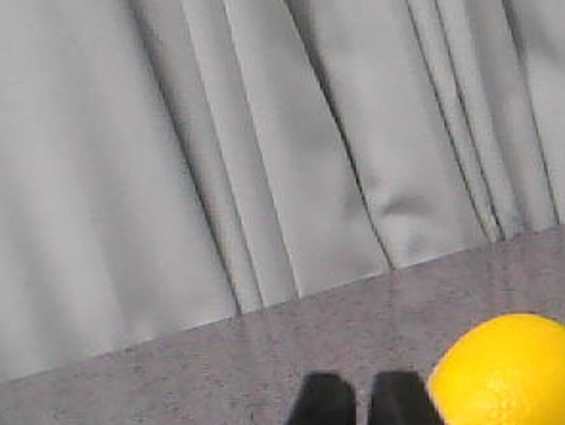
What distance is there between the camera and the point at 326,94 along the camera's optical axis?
73.7cm

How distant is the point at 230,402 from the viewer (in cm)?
58.5

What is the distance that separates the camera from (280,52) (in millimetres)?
693

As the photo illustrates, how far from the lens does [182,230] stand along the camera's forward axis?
0.721 metres

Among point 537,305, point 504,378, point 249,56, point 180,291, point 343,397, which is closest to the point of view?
point 343,397

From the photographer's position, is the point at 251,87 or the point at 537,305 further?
the point at 251,87

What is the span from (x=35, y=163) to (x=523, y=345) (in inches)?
17.54

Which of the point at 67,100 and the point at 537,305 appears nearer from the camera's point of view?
the point at 537,305

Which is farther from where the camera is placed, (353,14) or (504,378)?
(353,14)

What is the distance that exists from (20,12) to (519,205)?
0.405m

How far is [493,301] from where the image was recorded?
63.1 centimetres

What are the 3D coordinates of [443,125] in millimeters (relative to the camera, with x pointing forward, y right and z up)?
(720, 124, 67)

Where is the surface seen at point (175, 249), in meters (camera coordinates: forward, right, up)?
(0.723, -0.080, -0.028)

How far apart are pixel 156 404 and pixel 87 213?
0.165 metres

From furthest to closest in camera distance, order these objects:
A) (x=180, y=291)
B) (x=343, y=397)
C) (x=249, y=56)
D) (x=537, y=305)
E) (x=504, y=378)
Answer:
1. (x=180, y=291)
2. (x=249, y=56)
3. (x=537, y=305)
4. (x=504, y=378)
5. (x=343, y=397)

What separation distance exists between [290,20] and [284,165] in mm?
110

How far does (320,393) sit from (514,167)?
2.188 ft

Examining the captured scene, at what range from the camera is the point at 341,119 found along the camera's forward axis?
0.736m

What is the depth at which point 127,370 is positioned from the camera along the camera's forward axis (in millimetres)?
683

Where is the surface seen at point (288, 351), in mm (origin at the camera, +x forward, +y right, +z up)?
(641, 4, -93)

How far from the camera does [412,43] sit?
0.698 m

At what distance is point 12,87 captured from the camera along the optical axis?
69.0 cm

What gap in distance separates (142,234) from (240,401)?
0.597 feet
